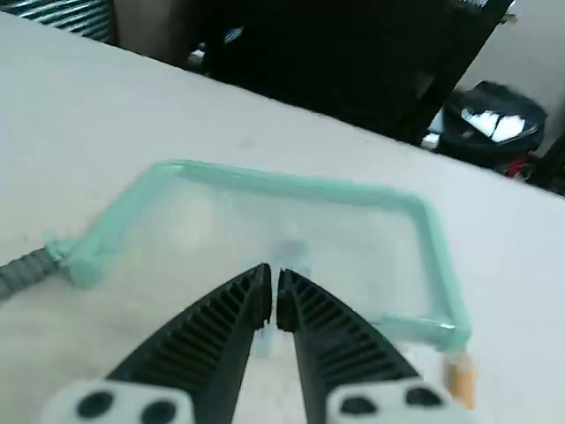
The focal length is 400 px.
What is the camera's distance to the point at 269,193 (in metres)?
0.37

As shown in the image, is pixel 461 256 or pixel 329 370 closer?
pixel 329 370

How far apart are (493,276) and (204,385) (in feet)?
1.12

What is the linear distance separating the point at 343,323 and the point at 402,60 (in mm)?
632

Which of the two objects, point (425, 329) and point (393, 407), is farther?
point (425, 329)

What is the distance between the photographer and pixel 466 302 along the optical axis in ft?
1.08

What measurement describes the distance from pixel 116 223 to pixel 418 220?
0.885 feet

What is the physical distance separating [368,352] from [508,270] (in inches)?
13.14

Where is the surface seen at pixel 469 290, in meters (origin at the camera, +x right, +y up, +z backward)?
(0.152, -0.066, -0.339)

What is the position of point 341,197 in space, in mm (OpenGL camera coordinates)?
(49, 14, -381)

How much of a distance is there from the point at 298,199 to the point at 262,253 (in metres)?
0.08

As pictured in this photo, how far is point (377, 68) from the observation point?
65.5 centimetres

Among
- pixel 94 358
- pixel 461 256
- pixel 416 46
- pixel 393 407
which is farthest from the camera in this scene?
pixel 416 46

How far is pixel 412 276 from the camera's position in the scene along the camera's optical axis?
1.093ft

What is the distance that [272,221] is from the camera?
34.4 centimetres

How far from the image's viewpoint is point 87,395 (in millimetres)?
72

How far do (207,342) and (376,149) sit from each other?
15.25 inches

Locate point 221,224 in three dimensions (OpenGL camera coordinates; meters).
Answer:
(-0.057, -0.010, -0.327)

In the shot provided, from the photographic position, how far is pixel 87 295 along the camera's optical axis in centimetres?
25.6

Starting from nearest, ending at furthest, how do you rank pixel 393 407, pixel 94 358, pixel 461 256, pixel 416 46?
pixel 393 407 < pixel 94 358 < pixel 461 256 < pixel 416 46

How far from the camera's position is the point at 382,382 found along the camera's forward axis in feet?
0.26

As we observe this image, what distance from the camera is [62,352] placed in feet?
0.75

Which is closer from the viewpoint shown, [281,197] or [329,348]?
[329,348]
